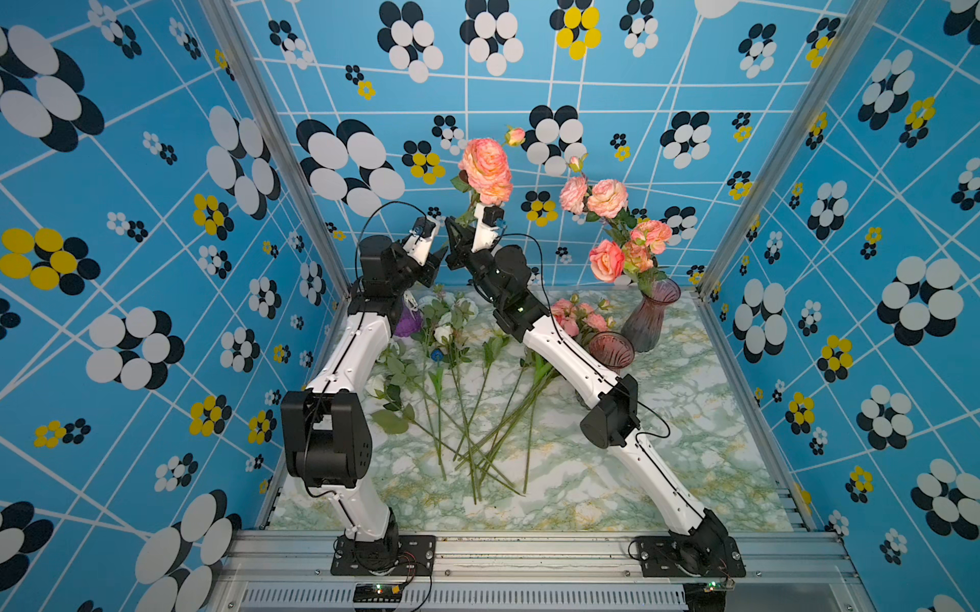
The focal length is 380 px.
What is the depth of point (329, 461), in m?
0.484
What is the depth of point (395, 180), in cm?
98.7
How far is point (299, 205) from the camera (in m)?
0.990
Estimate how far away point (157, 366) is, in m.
0.599
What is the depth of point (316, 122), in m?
0.869
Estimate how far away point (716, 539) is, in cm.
65.2
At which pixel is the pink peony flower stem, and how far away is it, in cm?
(603, 200), 74.9 cm
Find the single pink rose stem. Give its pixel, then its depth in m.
(607, 260), 0.683 m
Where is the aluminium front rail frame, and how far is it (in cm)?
(284, 572), 74.8 cm
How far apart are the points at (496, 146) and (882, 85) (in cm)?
71.9
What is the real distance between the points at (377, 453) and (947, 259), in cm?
110.9
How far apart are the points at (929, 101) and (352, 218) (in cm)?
120.6
